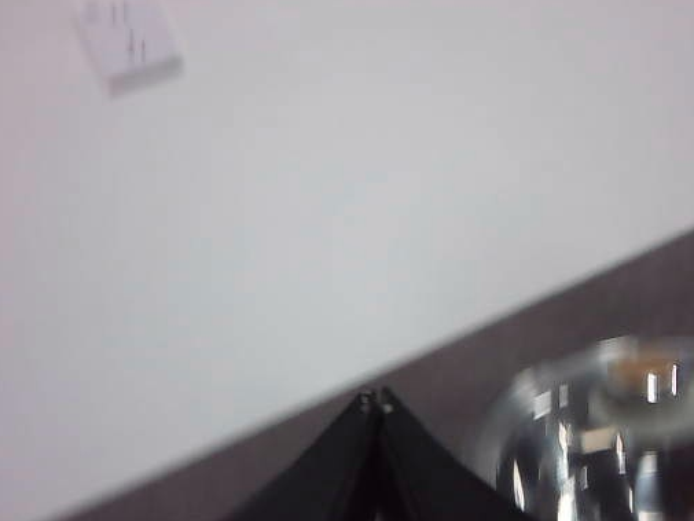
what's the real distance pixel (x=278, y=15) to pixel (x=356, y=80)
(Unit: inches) 4.5 in
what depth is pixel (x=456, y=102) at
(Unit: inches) 31.8 in
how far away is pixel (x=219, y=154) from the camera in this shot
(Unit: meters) 0.736 m
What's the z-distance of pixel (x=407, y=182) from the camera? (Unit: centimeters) 81.7 cm
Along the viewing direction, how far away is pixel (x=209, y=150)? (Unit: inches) 28.8 in
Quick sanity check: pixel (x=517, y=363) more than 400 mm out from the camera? Yes
